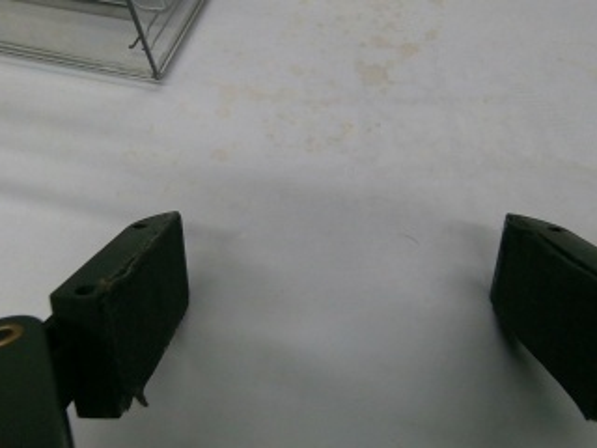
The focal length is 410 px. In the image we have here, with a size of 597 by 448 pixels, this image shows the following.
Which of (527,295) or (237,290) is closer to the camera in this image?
(527,295)

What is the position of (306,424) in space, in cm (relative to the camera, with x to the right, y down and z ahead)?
(0.2, 4.5, 9.0)

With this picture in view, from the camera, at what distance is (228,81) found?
0.14 metres

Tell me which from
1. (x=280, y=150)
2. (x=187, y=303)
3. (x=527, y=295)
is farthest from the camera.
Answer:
(x=280, y=150)

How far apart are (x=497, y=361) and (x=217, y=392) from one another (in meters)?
0.07

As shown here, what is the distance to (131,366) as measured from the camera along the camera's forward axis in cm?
6.6

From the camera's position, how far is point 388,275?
4.18 inches

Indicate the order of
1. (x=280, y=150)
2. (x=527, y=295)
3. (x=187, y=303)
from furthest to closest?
1. (x=280, y=150)
2. (x=187, y=303)
3. (x=527, y=295)

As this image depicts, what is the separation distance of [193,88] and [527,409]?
132 mm

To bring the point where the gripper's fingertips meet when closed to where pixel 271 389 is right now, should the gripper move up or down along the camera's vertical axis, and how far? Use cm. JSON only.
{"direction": "down", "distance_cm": 3.2}

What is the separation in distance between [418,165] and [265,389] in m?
0.08

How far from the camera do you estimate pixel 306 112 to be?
0.13m

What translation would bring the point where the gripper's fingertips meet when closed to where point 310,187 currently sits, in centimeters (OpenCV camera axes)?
(-0.7, -1.7, 0.6)

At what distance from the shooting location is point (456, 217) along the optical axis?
0.373 feet

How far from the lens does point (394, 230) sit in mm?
112

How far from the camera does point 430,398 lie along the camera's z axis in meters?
0.09

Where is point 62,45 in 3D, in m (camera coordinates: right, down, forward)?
(-0.084, -0.064, 0.145)

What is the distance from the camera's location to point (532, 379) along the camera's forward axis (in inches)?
3.71

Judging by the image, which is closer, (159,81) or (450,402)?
(450,402)

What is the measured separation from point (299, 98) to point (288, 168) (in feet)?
0.09

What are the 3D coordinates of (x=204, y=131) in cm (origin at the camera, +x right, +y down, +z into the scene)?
(-2.9, -2.9, 12.8)

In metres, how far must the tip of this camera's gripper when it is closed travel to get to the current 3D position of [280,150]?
0.04

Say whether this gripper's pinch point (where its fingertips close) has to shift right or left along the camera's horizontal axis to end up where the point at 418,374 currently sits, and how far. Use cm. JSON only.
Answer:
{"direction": "right", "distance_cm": 1.8}

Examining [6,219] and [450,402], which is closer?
[450,402]

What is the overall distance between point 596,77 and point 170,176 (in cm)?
14.7

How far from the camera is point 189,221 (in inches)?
4.47

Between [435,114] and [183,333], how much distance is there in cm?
10.0
